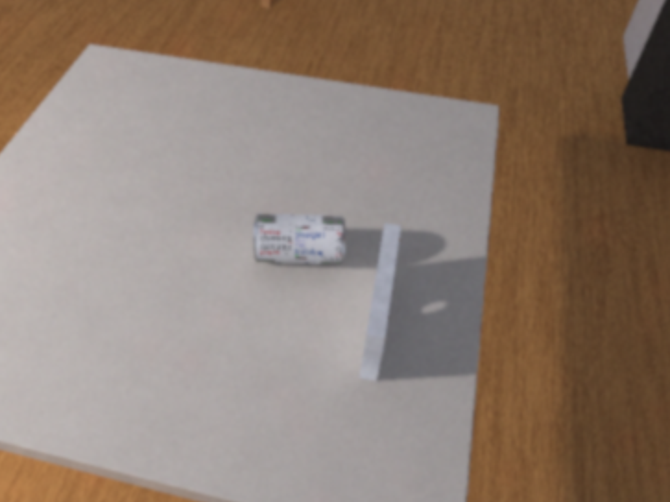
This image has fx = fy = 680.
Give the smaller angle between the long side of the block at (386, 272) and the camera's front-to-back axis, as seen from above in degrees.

6

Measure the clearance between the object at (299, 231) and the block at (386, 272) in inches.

2

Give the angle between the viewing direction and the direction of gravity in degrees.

42

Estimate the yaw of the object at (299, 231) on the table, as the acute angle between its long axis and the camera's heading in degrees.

86

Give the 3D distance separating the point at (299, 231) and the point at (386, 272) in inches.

6

